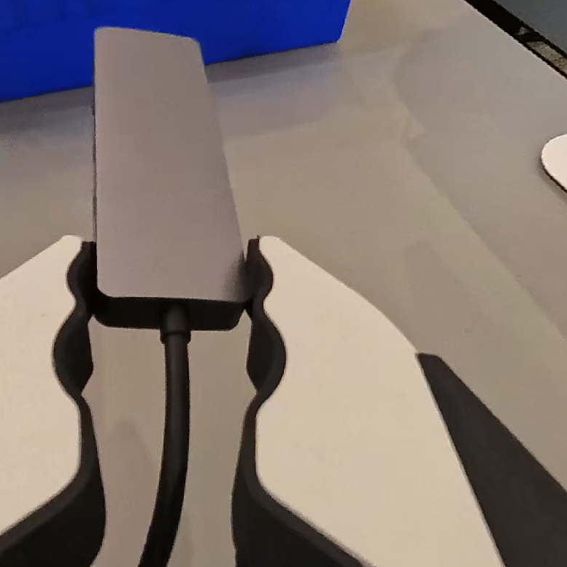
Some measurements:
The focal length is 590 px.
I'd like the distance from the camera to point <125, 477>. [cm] About 23 centimetres
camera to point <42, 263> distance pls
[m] About 0.11 metres
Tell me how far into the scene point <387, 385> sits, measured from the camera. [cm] About 9 centimetres
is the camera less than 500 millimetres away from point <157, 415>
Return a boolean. True
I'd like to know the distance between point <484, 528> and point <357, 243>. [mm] About 256 millimetres
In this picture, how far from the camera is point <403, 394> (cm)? About 9 centimetres
